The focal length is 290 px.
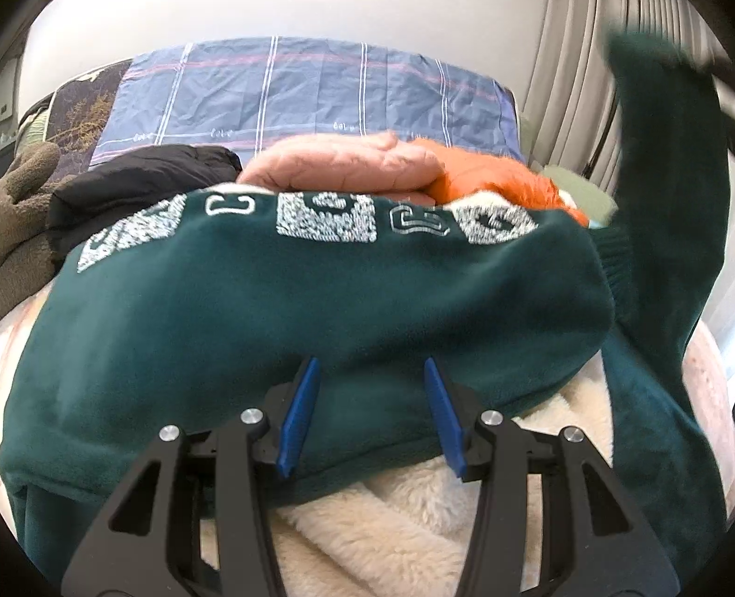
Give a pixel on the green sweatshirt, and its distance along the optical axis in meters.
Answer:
(286, 316), 0.112 meters

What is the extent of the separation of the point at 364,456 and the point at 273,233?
10.3 centimetres

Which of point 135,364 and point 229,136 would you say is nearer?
point 135,364

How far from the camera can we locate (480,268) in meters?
0.132

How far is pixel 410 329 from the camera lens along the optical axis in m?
0.116

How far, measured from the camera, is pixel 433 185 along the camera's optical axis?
0.932 feet

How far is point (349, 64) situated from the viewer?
70.0 centimetres

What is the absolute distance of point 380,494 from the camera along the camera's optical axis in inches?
3.35

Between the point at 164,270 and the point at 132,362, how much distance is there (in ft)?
0.141

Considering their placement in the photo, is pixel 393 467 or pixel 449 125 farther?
pixel 449 125

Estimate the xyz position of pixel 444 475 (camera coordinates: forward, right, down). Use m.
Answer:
(0.087, 0.027, 0.064)

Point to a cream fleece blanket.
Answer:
[407,522]

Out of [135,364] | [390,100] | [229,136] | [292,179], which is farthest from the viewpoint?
[390,100]

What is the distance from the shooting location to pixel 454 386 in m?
0.092

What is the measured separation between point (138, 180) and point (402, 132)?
31.87 inches

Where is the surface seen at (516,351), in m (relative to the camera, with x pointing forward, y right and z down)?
(0.121, 0.070, 0.026)

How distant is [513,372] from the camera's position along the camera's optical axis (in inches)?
4.49

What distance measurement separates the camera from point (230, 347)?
100 mm

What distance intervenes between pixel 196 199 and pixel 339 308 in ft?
0.337
